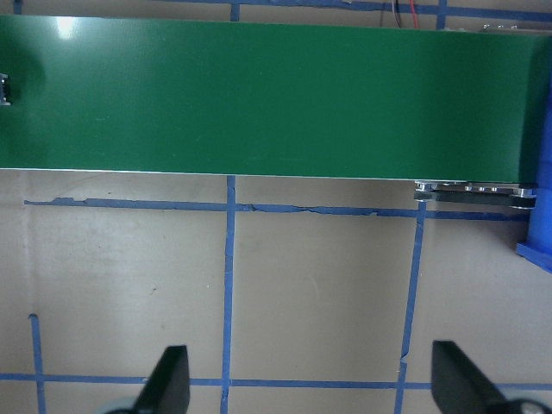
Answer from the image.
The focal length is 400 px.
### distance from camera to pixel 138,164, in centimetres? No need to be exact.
41 centimetres

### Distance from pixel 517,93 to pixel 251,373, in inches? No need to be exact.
18 inches

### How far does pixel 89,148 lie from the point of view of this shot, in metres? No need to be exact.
0.40 metres

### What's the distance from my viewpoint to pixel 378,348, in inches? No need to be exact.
21 inches

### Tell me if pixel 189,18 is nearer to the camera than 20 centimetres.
no

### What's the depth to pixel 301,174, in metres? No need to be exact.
0.41 metres

